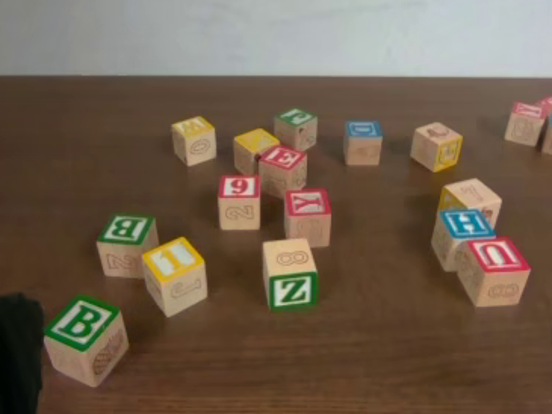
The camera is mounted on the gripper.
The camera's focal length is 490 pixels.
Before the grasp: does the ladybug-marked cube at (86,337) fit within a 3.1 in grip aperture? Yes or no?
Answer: Yes
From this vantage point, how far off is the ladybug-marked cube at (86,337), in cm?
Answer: 25 cm
